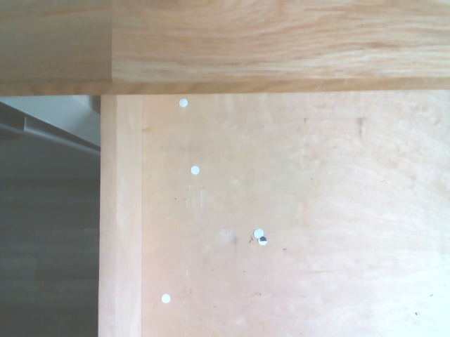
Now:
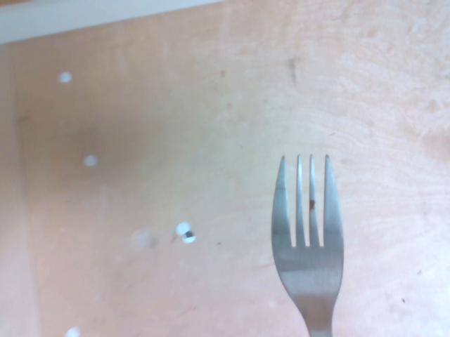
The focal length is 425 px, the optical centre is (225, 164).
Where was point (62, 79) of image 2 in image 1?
[181, 104]
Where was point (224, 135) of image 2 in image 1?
[300, 168]
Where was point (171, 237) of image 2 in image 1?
[249, 238]
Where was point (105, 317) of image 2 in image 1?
[190, 290]
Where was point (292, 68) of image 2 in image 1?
[359, 124]
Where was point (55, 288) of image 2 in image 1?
[156, 263]
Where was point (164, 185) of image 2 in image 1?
[248, 198]
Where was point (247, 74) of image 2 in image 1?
[324, 123]
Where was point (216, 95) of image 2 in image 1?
[298, 136]
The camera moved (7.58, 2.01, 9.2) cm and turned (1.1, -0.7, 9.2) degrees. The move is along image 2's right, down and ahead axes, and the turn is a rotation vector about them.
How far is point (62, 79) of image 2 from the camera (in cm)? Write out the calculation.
Match in image 1: (181, 104)
Lens distortion: small
Without the rotation = (181, 104) rotated by (-1.1, 0.7, -9.2) degrees = (178, 120)
Disparity in x = 178 - 62 = 116 px
Pixels from centre = 178 - 225 = -47 px
Depth = (focal length × move right - pixels from centre × move ahead) / disparity = (425 × 7.58 - (-47) × 9.2) / 116 = (3221.5 - (-432.4)) / 116 = 3653.9 / 116 = 31.5 cm
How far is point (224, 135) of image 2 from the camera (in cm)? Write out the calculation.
Match in image 1: (300, 168)
Lens distortion: small
Without the rotation = (300, 168) rotated by (-1.1, 0.7, -9.2) degrees = (306, 164)
Disparity in x = 306 - 224 = 82 px
Pixels from centre = 306 - 225 = 81 px
Depth = (focal length × move right - pixels from centre × move ahead) / disparity = (425 × 7.58 - 81 × 9.2) / 82 = (3221.5 - 745.2) / 82 = 2476.3 / 82 = 30.2 cm
